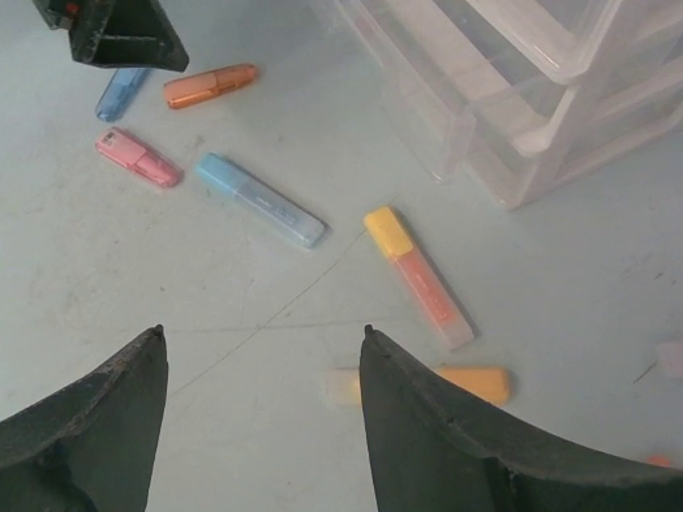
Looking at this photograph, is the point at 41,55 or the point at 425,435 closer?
the point at 425,435

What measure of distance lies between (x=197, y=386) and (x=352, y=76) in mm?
301

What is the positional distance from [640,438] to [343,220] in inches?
9.53

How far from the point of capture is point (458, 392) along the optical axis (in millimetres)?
103

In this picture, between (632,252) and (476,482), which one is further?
(632,252)

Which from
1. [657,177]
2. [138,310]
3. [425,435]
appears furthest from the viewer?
[657,177]

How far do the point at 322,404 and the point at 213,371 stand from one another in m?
0.08

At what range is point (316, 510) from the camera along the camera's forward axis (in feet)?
1.14

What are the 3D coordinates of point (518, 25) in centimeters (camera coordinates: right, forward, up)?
(9.9, 33.9, 13.1)

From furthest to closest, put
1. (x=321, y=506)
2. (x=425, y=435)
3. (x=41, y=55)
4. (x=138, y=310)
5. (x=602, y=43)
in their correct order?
(x=41, y=55) > (x=138, y=310) > (x=321, y=506) > (x=602, y=43) > (x=425, y=435)

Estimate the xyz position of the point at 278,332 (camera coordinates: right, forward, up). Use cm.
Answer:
(-4.6, 40.0, -5.5)

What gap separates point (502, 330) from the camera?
0.40m

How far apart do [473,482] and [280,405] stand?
320 millimetres

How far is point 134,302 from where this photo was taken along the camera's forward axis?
1.351ft

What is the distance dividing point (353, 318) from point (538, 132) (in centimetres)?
17.2

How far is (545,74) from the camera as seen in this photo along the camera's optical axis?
342 mm

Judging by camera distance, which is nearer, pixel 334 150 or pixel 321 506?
pixel 321 506

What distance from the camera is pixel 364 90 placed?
0.50 metres

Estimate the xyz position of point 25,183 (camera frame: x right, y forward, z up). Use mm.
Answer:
(-278, 465, 65)

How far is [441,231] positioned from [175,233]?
206 mm

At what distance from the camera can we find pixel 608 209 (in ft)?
1.45

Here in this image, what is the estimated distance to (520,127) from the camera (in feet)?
1.26

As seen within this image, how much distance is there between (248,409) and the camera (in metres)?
0.38
